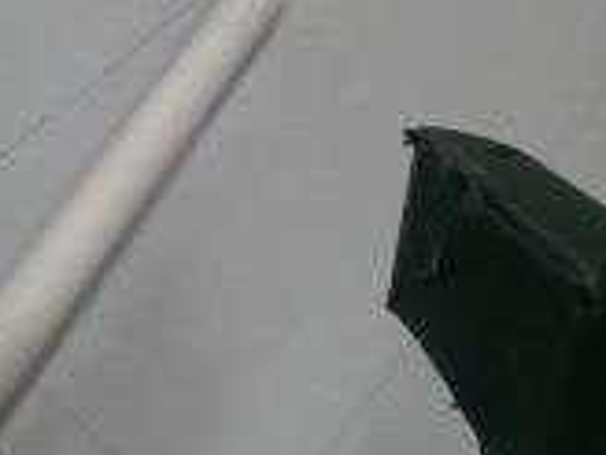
How much is the distance from the spot at column 42, row 434 to the white marker at pixel column 112, row 205 (inches)? A rough figure will do. Answer: 2
Which is the far one, the spot at column 496, row 353 or the white marker at pixel column 112, row 205? Answer: white marker at pixel column 112, row 205
Please estimate how far the spot at column 234, row 79 lies from the spot at column 552, row 397. (in inches) A rough figure will do. Answer: 5
Estimate how far from the lens the spot at column 552, row 397 is. (in inches) A rough figure will do. Answer: 3
How far back from the lens is the spot at column 382, row 423 (inches)? A rough figure will do. Answer: 6
Of the spot at column 42, row 434 and the spot at column 234, row 79, which lies nearer to the camera? Answer: spot at column 42, row 434
